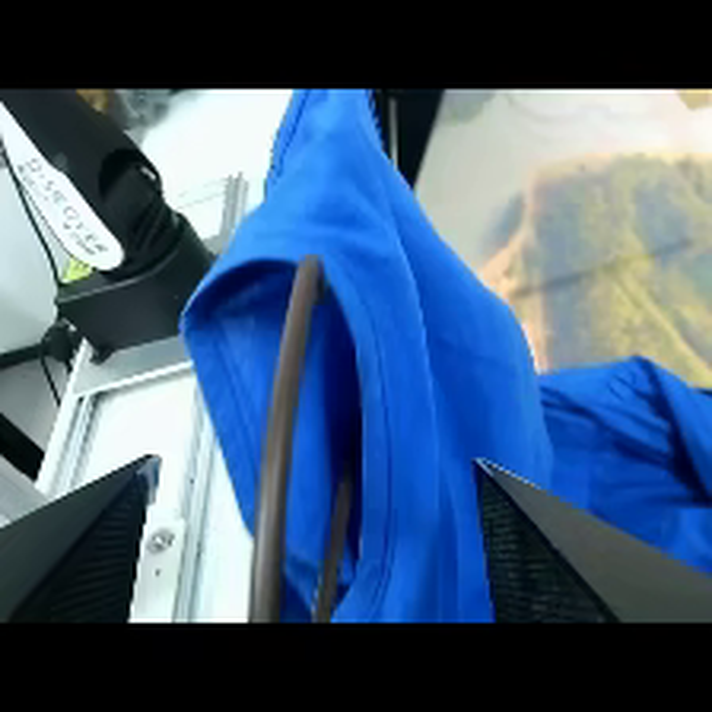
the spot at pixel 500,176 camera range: 67.9 centimetres
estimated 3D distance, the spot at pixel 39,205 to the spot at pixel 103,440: 20.7 centimetres
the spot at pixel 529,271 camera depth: 58.5 centimetres
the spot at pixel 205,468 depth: 58.0 centimetres
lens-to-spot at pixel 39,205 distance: 57.2 centimetres
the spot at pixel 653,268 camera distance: 53.7 centimetres
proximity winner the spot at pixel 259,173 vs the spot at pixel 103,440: the spot at pixel 103,440
